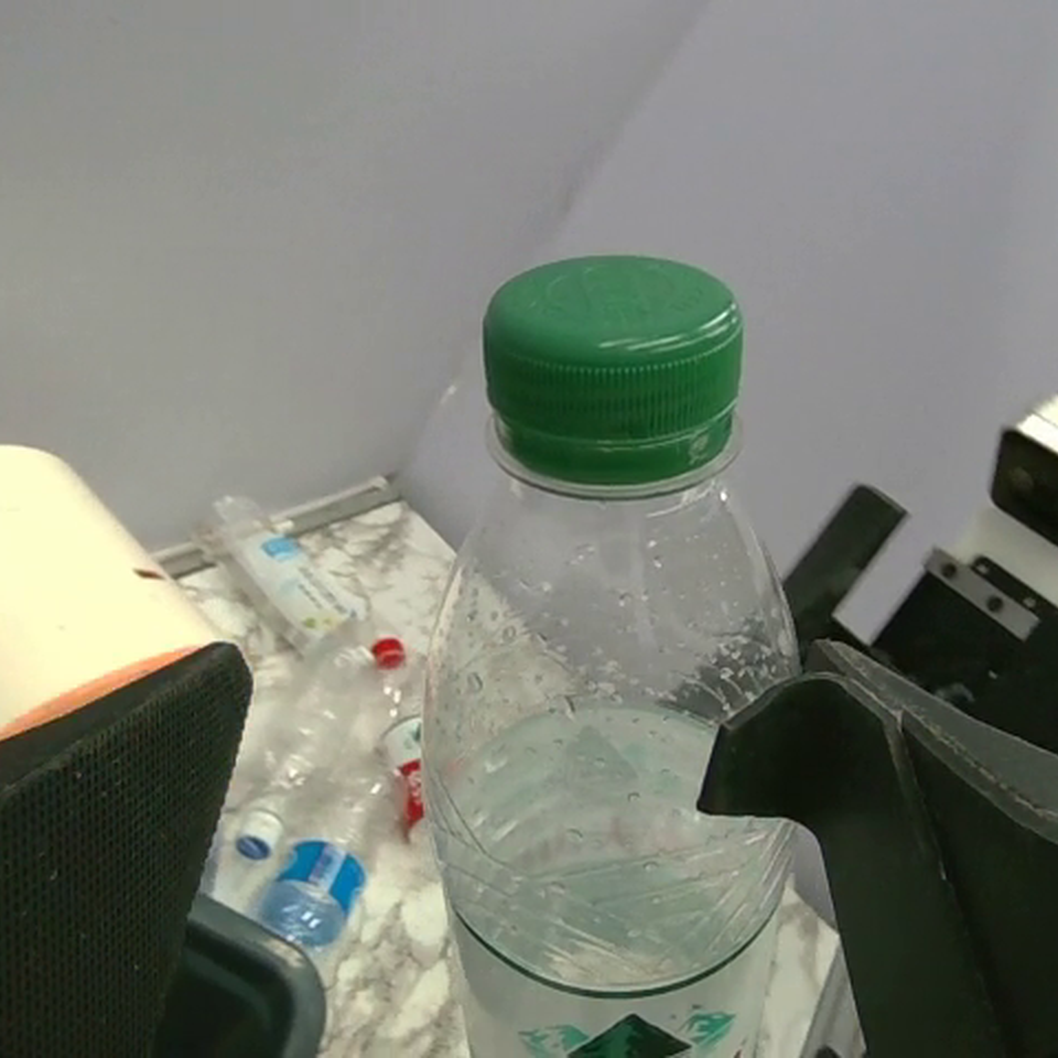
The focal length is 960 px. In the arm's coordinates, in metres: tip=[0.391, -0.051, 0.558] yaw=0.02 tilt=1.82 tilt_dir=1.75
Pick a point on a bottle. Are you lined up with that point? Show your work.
Bottle: pixel (613, 627)
Where the gripper would land if it went straight down: (515, 659)
Offset right in the image ≈ 0.002 m
Offset up in the image ≈ -0.015 m (as if seen from straight overhead; perspective puts the point's pixel above the landing spot)
Image right, in the arm's axes = (cos(yaw), sin(yaw)) = (cos(0.02), sin(0.02)) = (1.000, 0.020)
Image up, in the arm's axes = (-sin(yaw), cos(yaw)) = (-0.020, 1.000)
Move = offset right × image right + offset up × image up = 0.002 × (1.000, 0.020) + (-0.015) × (-0.020, 1.000) = (0.002, -0.015) m
New position = tip + move = (0.391, -0.051) + (0.002, -0.015) = (0.393, -0.066) m
Distance to move = √(0.002² + (-0.015)²) = 0.015 m
Lined up (within 0.02 m)? 0.015 < 0.02, so yes
